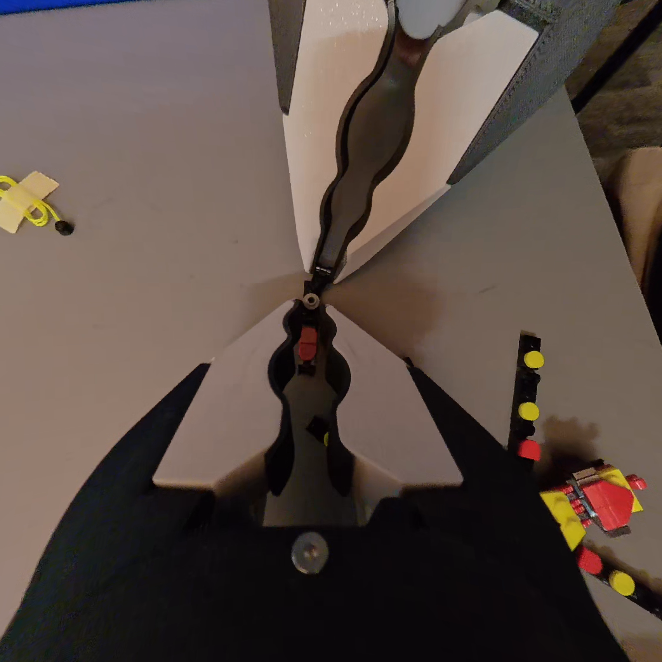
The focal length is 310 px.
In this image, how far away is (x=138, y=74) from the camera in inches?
7.02

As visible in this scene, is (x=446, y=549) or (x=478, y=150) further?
(x=478, y=150)

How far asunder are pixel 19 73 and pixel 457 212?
258mm

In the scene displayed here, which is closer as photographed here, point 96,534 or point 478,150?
point 96,534

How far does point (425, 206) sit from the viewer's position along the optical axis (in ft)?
0.397

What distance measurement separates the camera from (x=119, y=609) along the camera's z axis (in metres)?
0.041

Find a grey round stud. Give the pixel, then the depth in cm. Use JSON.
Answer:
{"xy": [311, 300], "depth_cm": 15.1}

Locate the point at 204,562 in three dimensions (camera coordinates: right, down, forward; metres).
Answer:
(-0.020, 0.036, 0.047)

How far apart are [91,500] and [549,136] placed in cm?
25.9

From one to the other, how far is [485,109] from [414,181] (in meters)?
0.027

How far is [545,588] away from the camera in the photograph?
50 millimetres

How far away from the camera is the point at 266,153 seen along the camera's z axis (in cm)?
17.3

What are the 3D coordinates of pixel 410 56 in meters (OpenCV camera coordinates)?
(0.032, -0.115, 0.136)

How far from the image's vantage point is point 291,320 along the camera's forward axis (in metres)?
0.124

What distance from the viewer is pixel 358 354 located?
4.02 inches

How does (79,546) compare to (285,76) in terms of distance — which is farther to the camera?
(285,76)

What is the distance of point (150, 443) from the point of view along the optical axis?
0.227 ft

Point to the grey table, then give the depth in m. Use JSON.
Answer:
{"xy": [153, 223], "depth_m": 0.159}

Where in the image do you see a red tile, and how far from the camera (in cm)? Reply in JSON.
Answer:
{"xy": [308, 343], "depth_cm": 14.7}

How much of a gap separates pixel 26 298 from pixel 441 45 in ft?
0.650
